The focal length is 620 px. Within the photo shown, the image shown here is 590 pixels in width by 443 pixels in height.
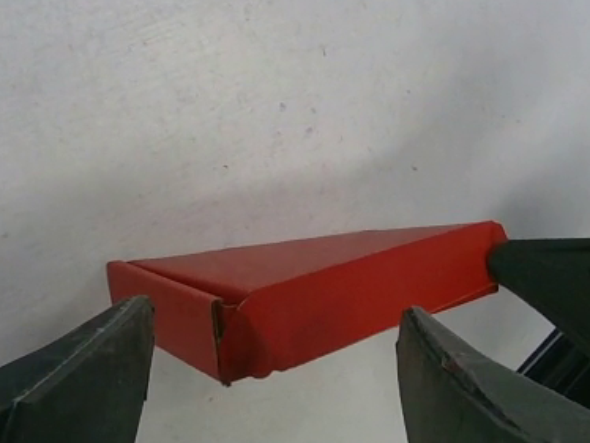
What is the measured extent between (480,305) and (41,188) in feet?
0.805

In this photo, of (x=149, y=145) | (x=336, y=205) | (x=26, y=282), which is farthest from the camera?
(x=336, y=205)

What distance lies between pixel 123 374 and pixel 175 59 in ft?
0.508

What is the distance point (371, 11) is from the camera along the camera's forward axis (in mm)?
310

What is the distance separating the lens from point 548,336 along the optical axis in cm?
39.6

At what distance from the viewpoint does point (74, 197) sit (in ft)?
0.725

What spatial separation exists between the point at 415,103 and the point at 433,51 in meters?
0.033

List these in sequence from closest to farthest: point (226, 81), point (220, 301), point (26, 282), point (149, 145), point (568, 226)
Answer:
point (220, 301) < point (26, 282) < point (149, 145) < point (226, 81) < point (568, 226)

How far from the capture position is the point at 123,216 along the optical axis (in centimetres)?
23.1

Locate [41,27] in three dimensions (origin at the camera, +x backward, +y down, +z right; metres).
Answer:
(-0.217, -0.067, -0.088)

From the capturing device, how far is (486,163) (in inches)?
14.21

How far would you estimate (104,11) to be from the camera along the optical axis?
0.230 meters

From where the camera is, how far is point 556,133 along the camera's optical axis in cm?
40.5

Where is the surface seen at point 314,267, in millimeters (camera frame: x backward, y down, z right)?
(-187, 14, 6)

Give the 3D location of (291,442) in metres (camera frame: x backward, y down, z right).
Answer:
(-0.272, 0.098, -0.002)

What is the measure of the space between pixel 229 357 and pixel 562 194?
31.5 cm

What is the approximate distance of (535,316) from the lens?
1.268 ft

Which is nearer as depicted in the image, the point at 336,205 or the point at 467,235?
the point at 467,235

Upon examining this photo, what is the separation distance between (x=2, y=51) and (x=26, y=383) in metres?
0.154

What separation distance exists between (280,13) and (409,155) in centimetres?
9.9

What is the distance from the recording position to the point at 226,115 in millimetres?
259

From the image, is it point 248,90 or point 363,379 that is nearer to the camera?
point 248,90

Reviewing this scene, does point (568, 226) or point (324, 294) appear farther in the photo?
point (568, 226)
